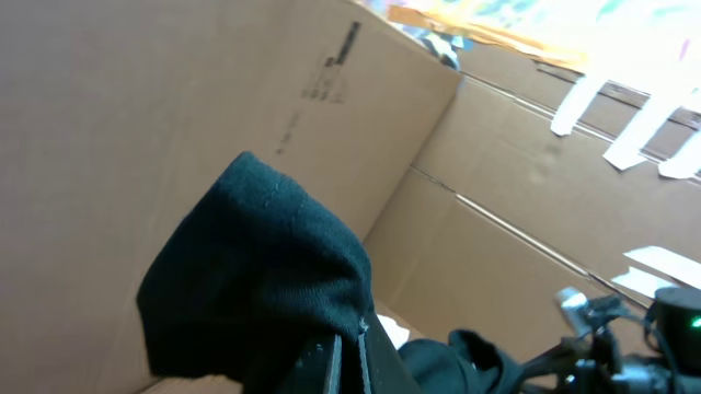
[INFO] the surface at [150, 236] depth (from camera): 46.1 cm.
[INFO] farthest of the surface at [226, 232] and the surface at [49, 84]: The surface at [49, 84].
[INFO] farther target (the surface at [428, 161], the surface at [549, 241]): The surface at [428, 161].
